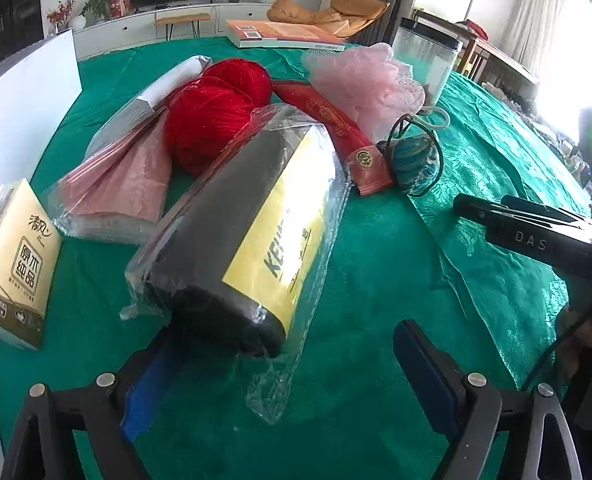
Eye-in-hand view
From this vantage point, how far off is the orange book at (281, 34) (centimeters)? ~39.0 centimeters
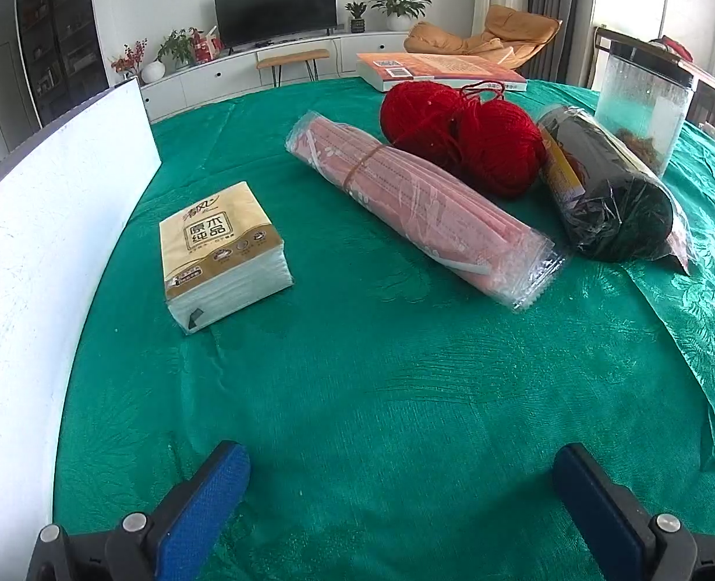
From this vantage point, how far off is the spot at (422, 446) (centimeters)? ~10.5 centimeters
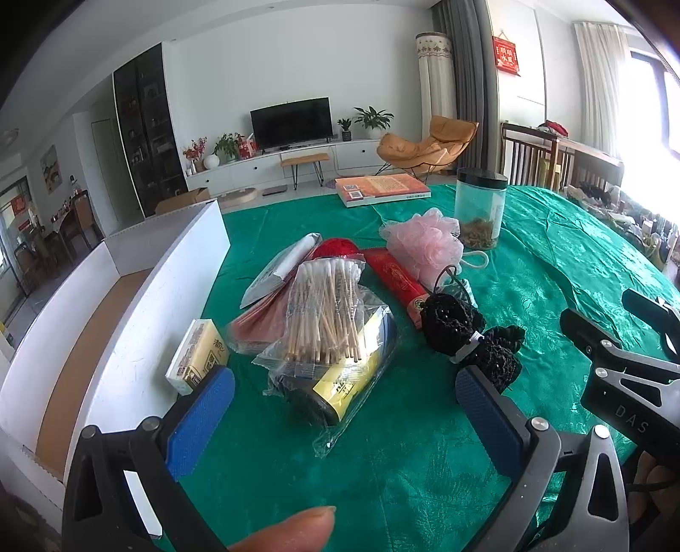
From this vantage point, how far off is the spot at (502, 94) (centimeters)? ~157.8 centimeters
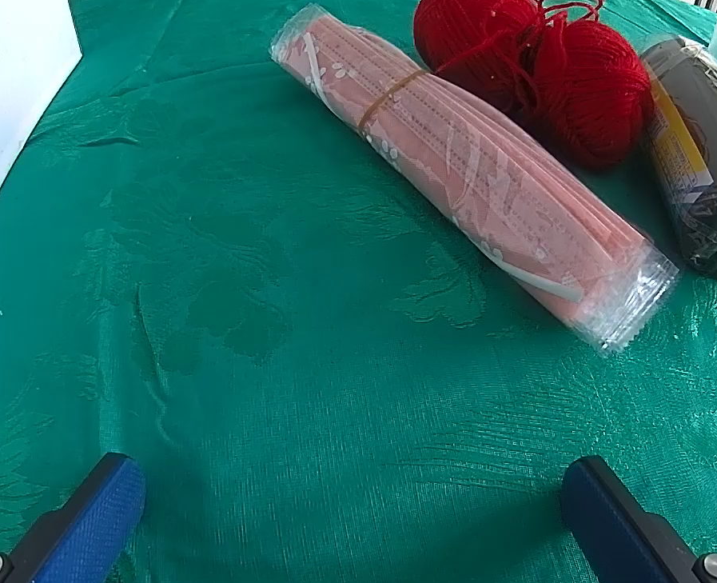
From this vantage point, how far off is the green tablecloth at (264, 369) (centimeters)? ~12.6 centimeters
